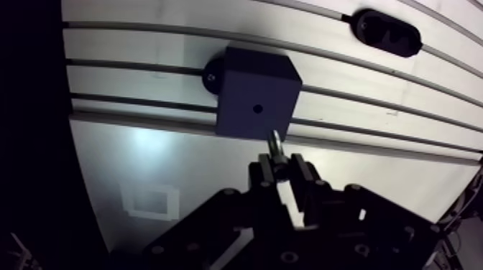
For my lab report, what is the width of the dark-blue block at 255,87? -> ~7.3 centimetres
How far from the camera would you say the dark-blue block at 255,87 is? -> ~25.7 centimetres
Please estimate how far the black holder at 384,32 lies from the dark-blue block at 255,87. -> ~16.1 centimetres
